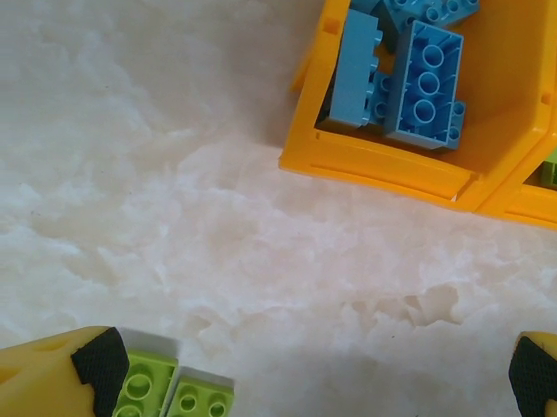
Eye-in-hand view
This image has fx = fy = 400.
Sweeping the blue lego located at (425, 116) closer to the green brick located at (201, 404): fingers go on which side of the blue lego located at (425, 116), left or right, in the camera view?
Answer:
right
Drawing a vertical line through the blue lego located at (425, 116), how many of the green brick located at (201, 404) and the blue lego located at (425, 116) lie strictly to its right in the picture: one or none?
Answer:
none
